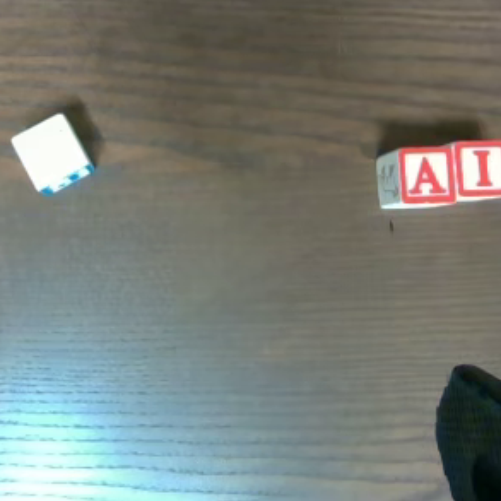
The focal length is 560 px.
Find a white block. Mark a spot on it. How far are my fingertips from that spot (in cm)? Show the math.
Where the fingertips would meet: at (174, 393), depth ≈ 9.5 cm
White block: at (418, 185), depth ≈ 28.8 cm
Ahead = object depth − fingertip depth = 28.8 − 9.5 = 19.3 cm
Right of the fingertips ≈ 12.4 cm
Down from the fingertips ≈ -4.0 cm
Total distance = √(ahead² + right² + down²) = √(19.3² + 12.4² + (-4.0)²) = 23.3 cm
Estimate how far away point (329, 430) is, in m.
0.30
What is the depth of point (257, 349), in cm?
30.7
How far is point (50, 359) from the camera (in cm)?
30.1
